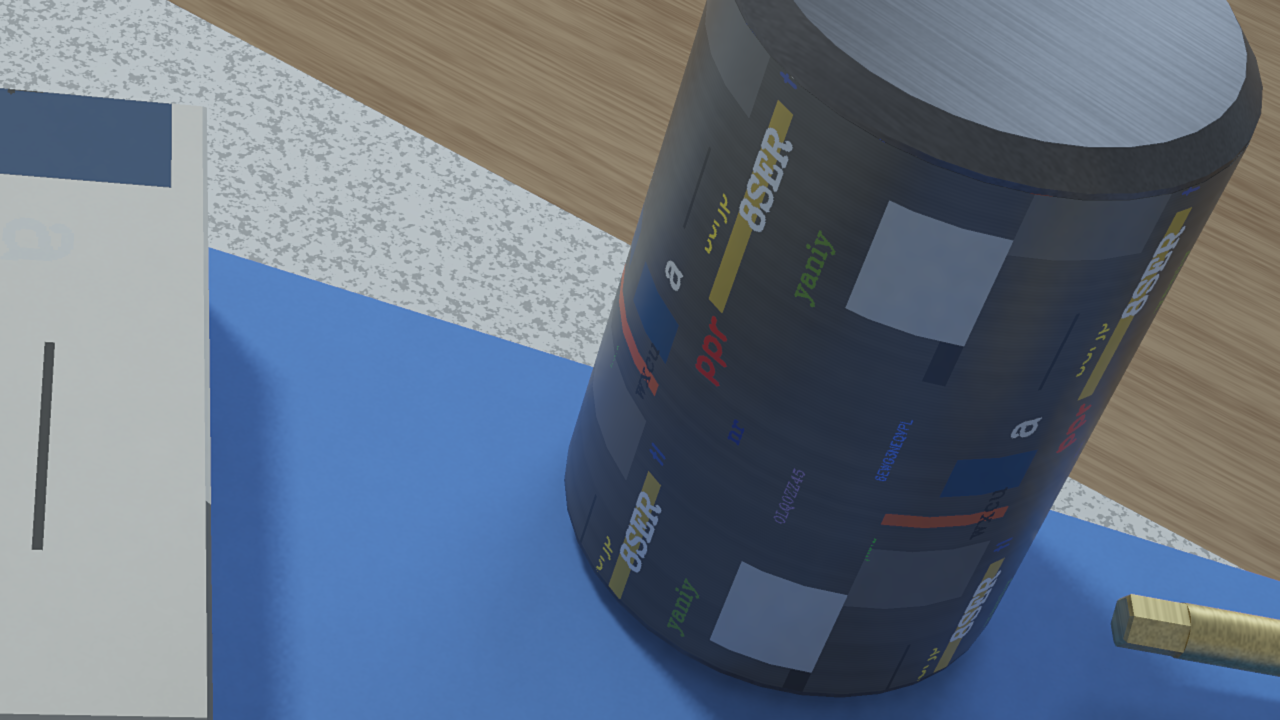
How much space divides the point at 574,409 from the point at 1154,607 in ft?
0.329

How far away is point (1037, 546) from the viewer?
14.70 inches

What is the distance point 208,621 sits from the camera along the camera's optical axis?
0.275 m

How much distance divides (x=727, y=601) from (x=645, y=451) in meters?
0.025

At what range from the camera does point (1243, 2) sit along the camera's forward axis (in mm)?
1950

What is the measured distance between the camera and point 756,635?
1.066 ft

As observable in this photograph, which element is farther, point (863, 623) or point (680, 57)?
point (680, 57)

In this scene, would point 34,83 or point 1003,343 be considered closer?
point 1003,343

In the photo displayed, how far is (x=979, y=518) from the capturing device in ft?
1.017

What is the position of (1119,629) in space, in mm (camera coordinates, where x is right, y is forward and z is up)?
(76, 349, -43)

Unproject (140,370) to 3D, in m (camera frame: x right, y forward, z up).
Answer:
(-0.069, 0.302, -0.001)

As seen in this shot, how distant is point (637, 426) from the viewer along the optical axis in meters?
0.320

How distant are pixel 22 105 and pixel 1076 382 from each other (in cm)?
16.4

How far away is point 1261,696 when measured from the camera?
361 millimetres

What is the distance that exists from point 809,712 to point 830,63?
11.3 centimetres

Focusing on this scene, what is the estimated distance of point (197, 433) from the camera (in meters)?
0.297

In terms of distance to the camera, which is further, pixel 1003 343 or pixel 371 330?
pixel 371 330

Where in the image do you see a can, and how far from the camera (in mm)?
(888, 313), 280 mm
